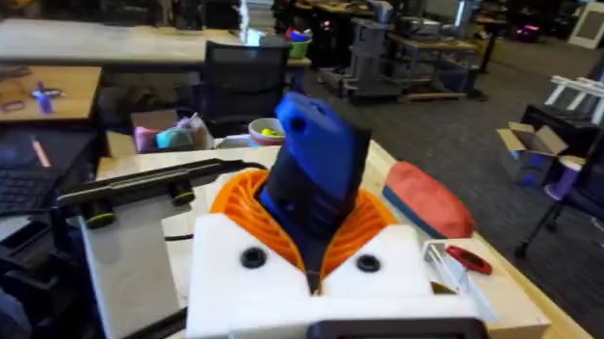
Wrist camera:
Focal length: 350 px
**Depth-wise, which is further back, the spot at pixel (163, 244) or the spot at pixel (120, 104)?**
The spot at pixel (120, 104)

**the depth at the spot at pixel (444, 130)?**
3.77 m

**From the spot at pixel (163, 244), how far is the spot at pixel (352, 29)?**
4.63 m

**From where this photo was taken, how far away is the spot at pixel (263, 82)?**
1.92 m

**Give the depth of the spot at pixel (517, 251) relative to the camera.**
2.16 m

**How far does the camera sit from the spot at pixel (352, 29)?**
4.47 m

